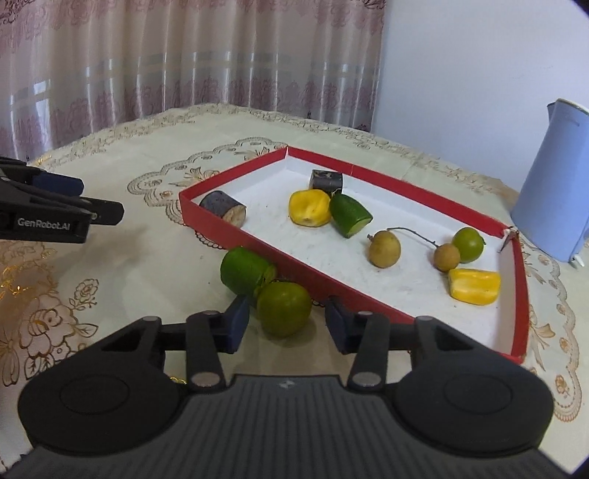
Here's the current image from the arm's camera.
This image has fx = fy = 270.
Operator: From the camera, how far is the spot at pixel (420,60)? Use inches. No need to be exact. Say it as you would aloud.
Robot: Thirty-seven inches
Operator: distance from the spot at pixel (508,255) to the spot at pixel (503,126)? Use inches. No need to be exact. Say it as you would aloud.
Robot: Thirty-seven inches
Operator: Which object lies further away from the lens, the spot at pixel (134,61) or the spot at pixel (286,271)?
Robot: The spot at pixel (134,61)
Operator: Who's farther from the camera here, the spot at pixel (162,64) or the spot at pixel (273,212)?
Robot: The spot at pixel (162,64)
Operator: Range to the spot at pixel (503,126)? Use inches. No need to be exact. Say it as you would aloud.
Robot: Thirty-one inches
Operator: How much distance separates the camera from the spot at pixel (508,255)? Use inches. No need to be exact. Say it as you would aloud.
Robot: Nine inches
